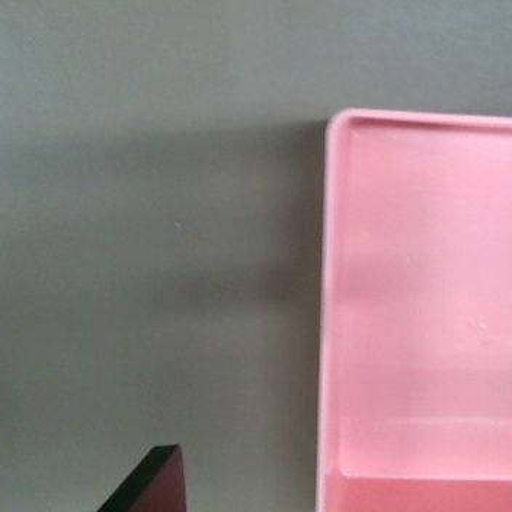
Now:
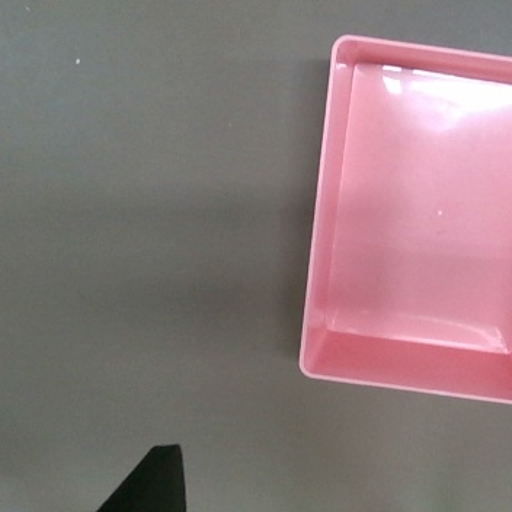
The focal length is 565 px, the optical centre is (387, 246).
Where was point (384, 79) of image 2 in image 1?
[396, 144]
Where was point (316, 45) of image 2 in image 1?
[290, 101]
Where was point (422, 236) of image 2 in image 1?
[461, 349]
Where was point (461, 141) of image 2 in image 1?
[509, 222]
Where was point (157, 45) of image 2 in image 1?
[56, 120]
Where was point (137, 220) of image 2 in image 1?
[61, 363]
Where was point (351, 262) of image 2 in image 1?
[366, 390]
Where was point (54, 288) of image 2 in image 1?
out of view
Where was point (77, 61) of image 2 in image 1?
out of view
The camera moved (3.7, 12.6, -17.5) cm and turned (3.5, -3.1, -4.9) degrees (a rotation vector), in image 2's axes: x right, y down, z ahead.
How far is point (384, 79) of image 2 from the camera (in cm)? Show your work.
Same point in image 1: (396, 144)
Lens distortion: small
Corrected for the turn = (396, 144) rotated by (-3.5, 3.1, 4.9) degrees = (434, 181)
Disparity in y = 181 − 79 = 102 px
Pixels from centre = 181 − 246 = -65 px
Depth = (focal length × move down − pixels from centre × move ahead) / disparity = (565 × 12.6 − (-65) × (-17.5)) / 102 = (7119 − 1137.5) / 102 = 5981.5 / 102 = 58.6 cm
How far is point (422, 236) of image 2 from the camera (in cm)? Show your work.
Same point in image 1: (461, 349)
Lens distortion: small
Corrected for the turn = (461, 349) rotated by (-3.5, 3.1, 4.9) degrees = (483, 394)
Disparity in y = 394 − 236 = 158 px
Pixels from centre = 394 − 246 = 148 px
Depth = (focal length × move down − pixels from centre × move ahead) / disparity = (565 × 12.6 − 148 × (-17.5)) / 158 = (7119 − (-2590)) / 158 = 9709 / 158 = 61.4 cm
